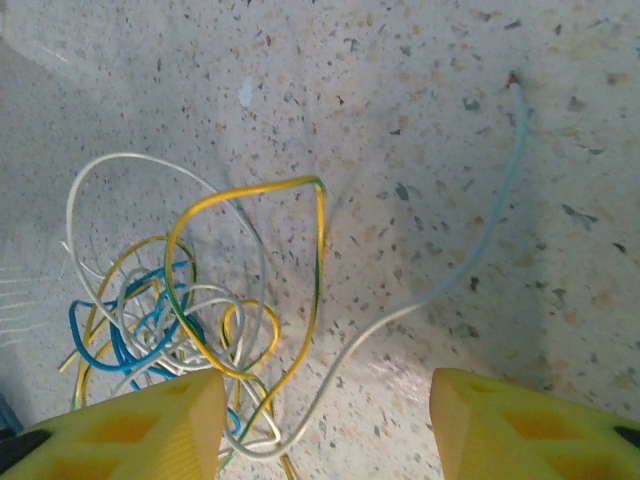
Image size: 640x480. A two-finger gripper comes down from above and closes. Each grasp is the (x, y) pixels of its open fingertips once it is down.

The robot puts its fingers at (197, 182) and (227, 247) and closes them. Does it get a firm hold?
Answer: Yes

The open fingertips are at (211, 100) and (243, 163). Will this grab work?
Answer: No

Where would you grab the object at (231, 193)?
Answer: [[193, 175], [232, 255]]

